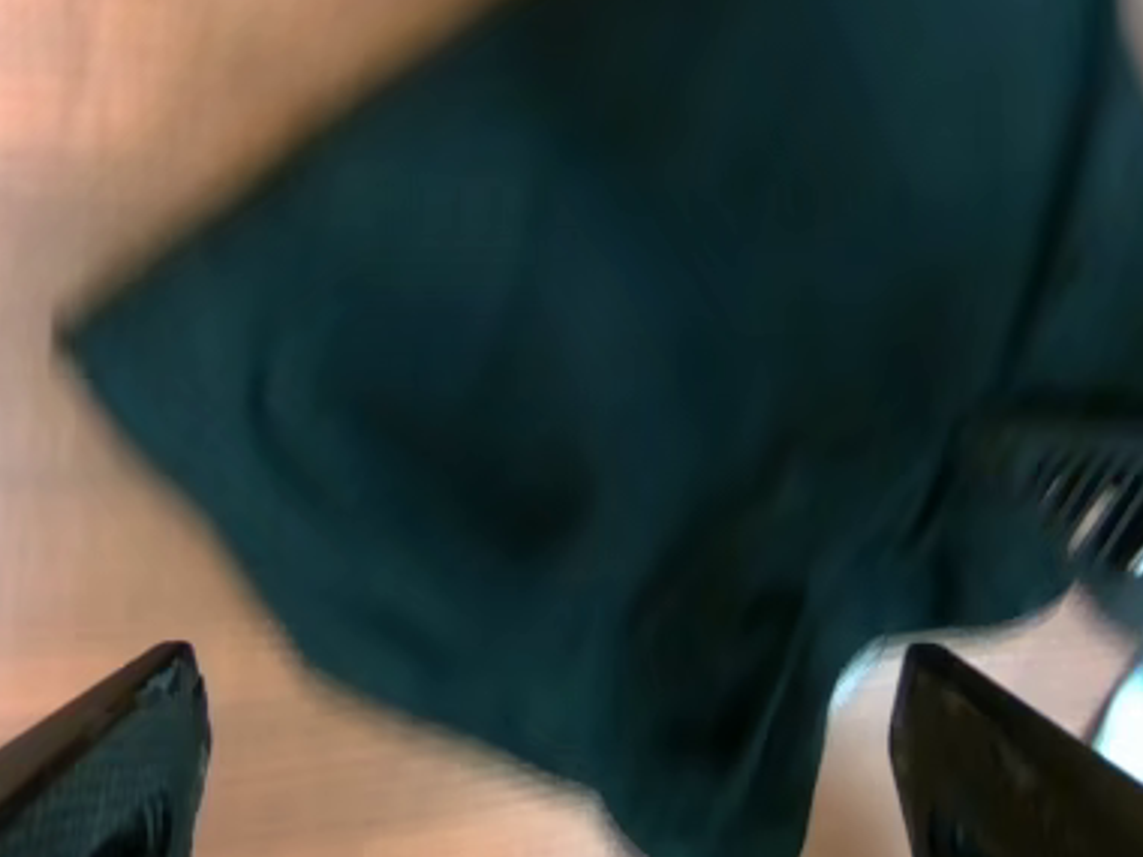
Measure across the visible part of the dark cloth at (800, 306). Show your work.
Real span ≈ 29.9 cm
Edge pixels: (333, 676), (1123, 51)
Span in the image = √((1123 - 333)² + (676 - 51)²) = 1007 px
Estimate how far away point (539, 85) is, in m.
0.23
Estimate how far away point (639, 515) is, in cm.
29.6
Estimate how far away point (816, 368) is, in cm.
30.1
